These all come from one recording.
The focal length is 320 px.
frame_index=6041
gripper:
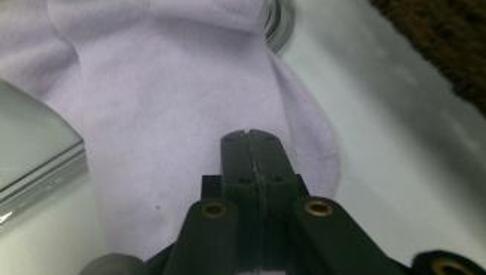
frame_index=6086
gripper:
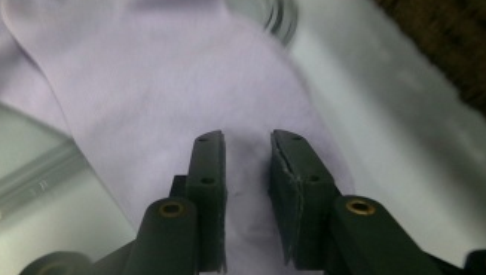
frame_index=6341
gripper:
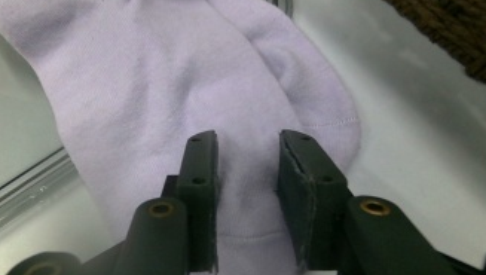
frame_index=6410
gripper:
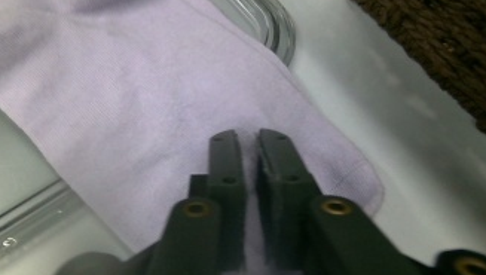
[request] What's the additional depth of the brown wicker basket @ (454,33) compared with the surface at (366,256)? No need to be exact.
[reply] 6 cm
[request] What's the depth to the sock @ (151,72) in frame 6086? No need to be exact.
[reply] 12 cm
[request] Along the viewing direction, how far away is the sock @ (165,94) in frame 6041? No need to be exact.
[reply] 12 cm
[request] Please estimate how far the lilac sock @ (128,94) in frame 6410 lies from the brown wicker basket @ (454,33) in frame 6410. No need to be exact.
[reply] 11 cm
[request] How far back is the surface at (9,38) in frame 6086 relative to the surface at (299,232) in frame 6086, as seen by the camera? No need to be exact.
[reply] 5 cm
